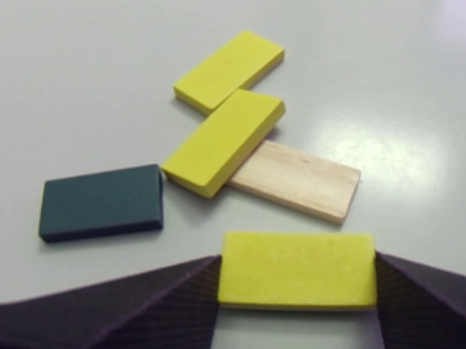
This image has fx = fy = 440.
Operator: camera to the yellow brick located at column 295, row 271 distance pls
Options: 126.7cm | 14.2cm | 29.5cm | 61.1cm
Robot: 14.2cm
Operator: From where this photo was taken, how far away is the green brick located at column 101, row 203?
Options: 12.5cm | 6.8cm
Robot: 12.5cm
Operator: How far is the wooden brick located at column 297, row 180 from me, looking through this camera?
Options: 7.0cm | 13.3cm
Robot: 13.3cm
